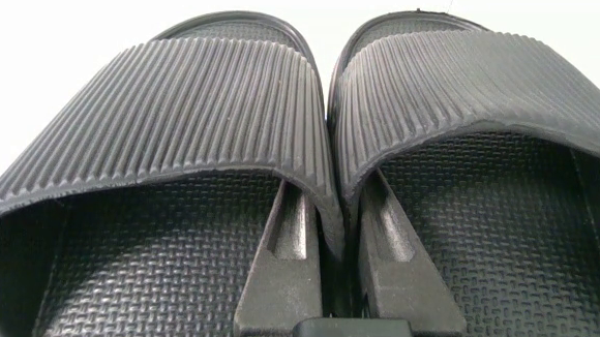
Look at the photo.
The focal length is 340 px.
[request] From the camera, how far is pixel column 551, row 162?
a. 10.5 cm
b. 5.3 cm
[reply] a. 10.5 cm
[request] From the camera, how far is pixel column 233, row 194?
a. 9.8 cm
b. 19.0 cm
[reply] a. 9.8 cm
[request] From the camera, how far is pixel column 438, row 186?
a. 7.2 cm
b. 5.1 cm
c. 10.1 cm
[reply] c. 10.1 cm
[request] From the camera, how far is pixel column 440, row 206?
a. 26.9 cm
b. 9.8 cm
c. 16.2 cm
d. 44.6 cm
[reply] b. 9.8 cm
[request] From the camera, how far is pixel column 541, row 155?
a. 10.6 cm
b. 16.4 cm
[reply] a. 10.6 cm
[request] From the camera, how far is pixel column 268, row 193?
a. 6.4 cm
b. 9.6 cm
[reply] b. 9.6 cm
